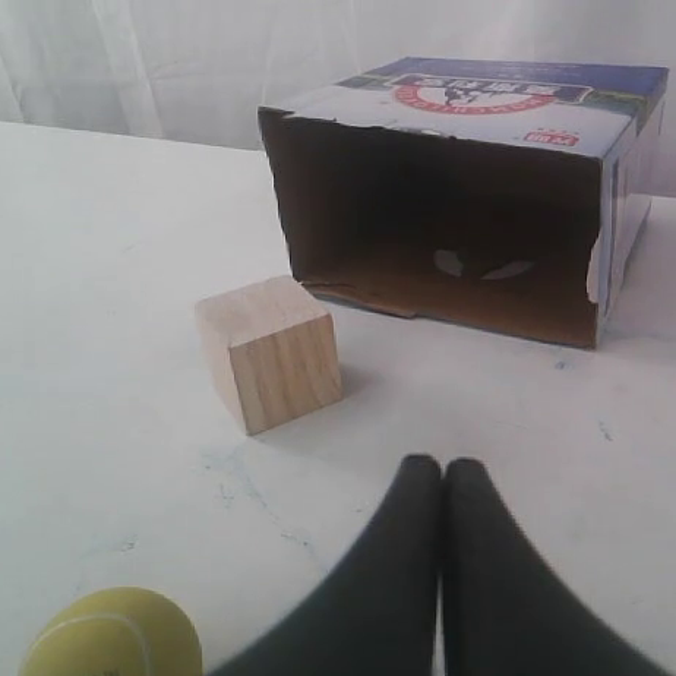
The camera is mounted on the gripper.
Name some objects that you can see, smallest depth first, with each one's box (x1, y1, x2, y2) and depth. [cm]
1. wooden block: [195, 275, 342, 435]; 38.9 cm
2. open cardboard box: [259, 60, 666, 347]; 67.8 cm

